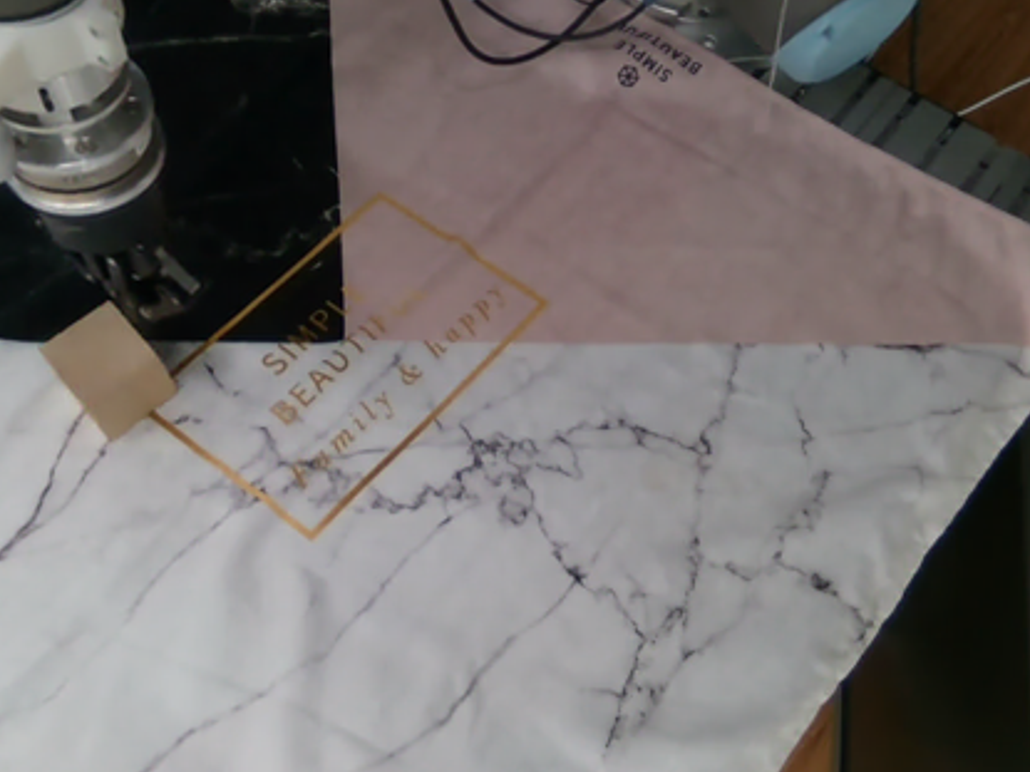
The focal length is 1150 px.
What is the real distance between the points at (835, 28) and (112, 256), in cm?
53.6
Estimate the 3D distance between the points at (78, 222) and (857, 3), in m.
0.564
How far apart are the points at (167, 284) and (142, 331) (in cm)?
9.1
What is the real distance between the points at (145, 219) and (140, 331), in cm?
13.4
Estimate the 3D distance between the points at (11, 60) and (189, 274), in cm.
19.1
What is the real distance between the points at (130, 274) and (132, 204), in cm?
7.0
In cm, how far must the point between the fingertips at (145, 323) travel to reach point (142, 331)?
1.1
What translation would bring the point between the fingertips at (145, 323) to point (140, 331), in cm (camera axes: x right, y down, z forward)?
0.0, 0.5, -1.3
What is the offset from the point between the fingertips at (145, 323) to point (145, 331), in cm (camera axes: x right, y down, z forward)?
0.4, 0.5, -1.3
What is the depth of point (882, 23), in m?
0.876
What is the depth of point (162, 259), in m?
0.689
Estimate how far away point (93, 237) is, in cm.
64.9
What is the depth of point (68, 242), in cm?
65.4
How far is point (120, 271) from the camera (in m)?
0.699
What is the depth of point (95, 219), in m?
0.638
